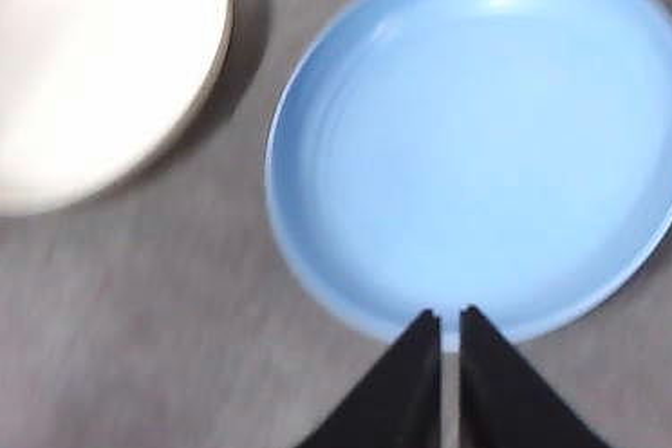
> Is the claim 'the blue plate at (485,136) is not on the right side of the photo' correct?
no
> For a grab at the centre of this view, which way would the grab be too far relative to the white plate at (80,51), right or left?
right
